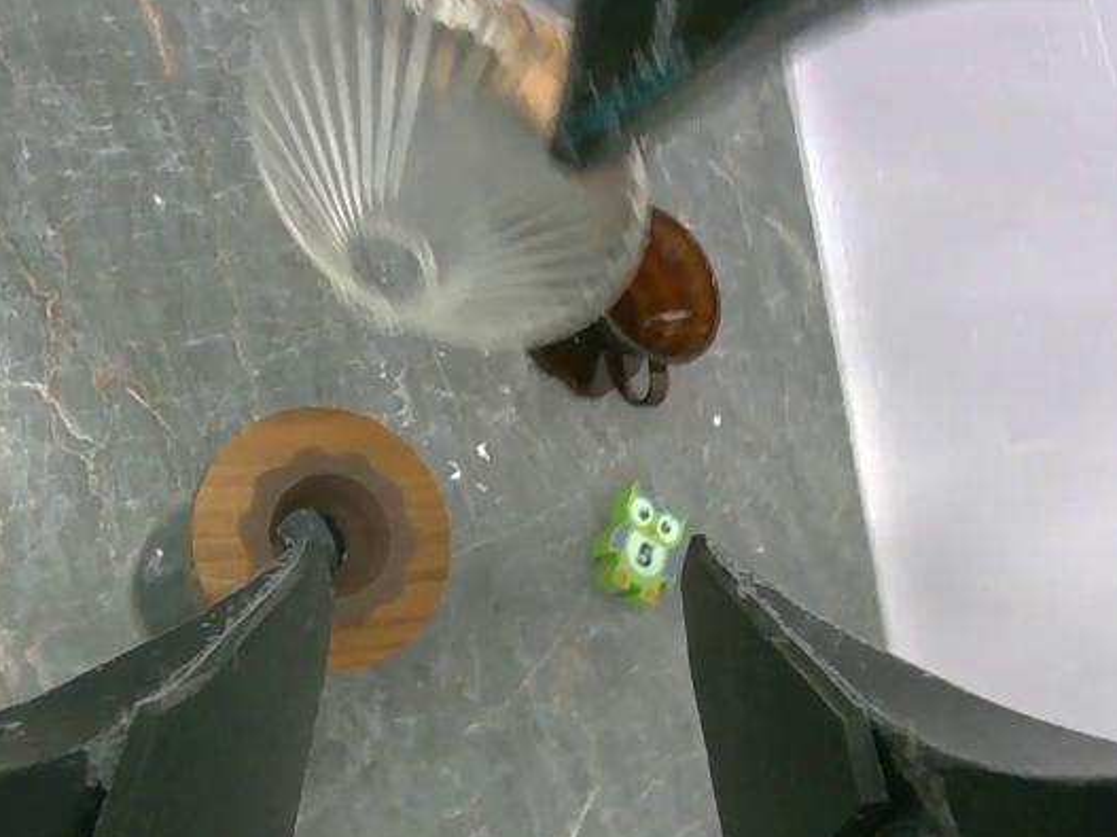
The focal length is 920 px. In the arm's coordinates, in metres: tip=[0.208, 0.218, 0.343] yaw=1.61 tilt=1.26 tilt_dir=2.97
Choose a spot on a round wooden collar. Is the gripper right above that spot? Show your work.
Round wooden collar: at (316, 460)
Going straight down, the gripper lands at: (119, 682)
Offset right in the picture ≈ 0.036 m
Offset up in the picture ≈ 0.074 m
Picture right, in the arm's axes = (cos(yaw), sin(yaw)) = (cos(1.61), sin(1.61)) = (-0.039, 0.999)
Picture up, in the arm's axes = (-sin(yaw), cos(yaw)) = (-0.999, -0.039)
Move = offset right * picture right + offset up * picture up = 0.036 * (-0.039, 0.999) + 0.074 * (-0.999, -0.039) = (-0.075, 0.033) m
Target = tip + move = (0.208, 0.218) + (-0.075, 0.033) = (0.133, 0.251) m
Length of the move = sqrt((-0.075)^2 + 0.033^2) = 0.082 m
Lined up (within 0.02 m)? 0.082 >= 0.02, so no
